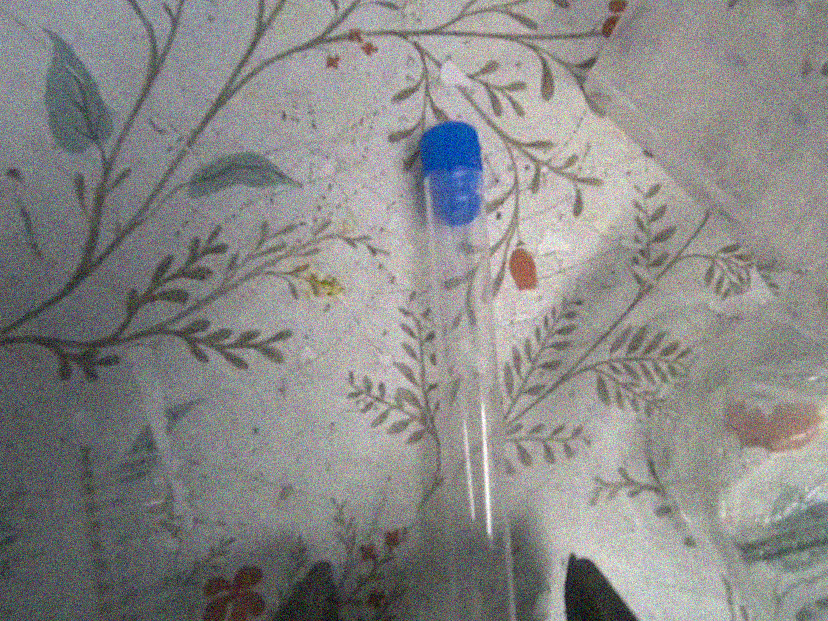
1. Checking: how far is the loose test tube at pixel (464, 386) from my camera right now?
11.1 centimeters.
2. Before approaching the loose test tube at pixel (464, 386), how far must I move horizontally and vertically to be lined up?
Right by 0.5 centimeters, up by 2.8 centimeters.
